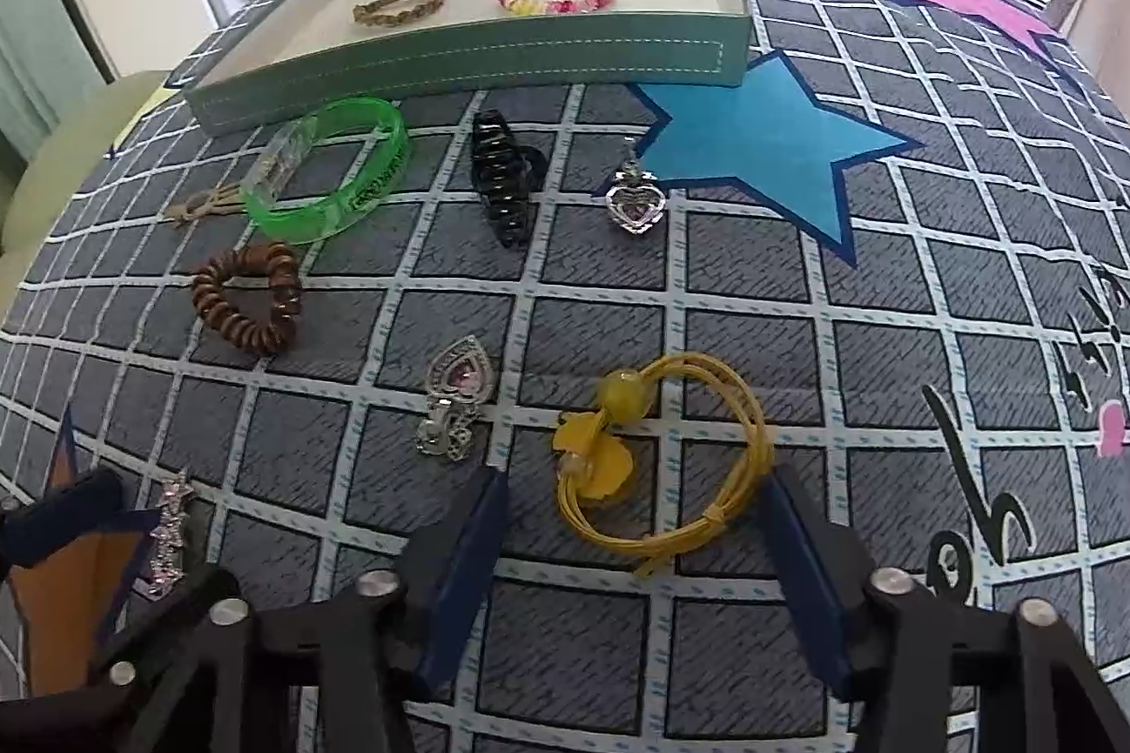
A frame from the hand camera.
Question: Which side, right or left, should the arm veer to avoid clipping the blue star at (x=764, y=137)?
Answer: left

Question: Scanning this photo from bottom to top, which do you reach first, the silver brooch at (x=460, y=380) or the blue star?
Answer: the silver brooch

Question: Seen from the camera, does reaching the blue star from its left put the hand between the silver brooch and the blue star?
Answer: yes

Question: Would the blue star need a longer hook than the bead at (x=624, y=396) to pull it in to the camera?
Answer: yes

